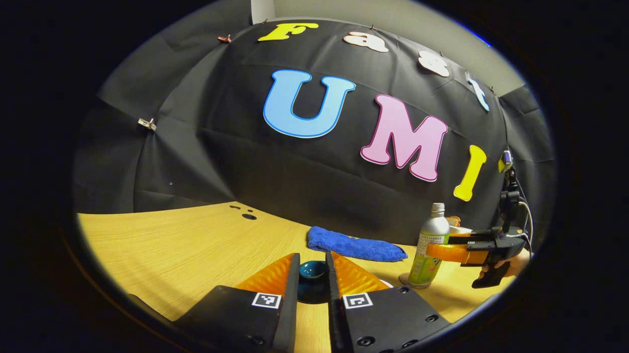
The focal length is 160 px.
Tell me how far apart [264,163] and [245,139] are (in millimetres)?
136

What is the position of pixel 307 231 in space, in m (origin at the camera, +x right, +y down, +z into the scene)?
(-0.025, 0.227, 0.554)

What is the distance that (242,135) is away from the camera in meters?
0.577

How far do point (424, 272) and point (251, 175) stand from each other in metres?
0.650

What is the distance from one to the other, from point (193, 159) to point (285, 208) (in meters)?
0.454

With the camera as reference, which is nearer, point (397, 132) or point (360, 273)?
point (360, 273)

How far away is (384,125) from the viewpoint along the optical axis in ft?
1.806

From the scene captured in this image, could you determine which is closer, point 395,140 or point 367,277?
point 367,277

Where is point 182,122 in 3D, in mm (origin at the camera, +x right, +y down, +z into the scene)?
(-537, -259, 463)

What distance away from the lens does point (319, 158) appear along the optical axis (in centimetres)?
57.8

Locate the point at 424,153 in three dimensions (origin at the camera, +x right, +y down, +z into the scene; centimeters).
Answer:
(43.8, -11.1, 53.2)

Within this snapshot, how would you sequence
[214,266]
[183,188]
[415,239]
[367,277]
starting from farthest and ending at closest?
[415,239]
[183,188]
[214,266]
[367,277]

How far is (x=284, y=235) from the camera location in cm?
45.2

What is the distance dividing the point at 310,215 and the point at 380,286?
1.807ft

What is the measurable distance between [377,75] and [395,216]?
70.6 cm

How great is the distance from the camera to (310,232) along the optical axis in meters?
0.500

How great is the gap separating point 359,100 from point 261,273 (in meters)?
0.674

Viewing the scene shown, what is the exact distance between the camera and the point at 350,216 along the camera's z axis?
59.4 cm

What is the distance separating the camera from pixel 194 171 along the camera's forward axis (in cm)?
53.4

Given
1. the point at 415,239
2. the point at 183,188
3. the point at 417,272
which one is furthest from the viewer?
the point at 415,239

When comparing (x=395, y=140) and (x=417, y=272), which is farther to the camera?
(x=395, y=140)

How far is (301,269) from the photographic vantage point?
0.115m

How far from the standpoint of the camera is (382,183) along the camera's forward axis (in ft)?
1.863
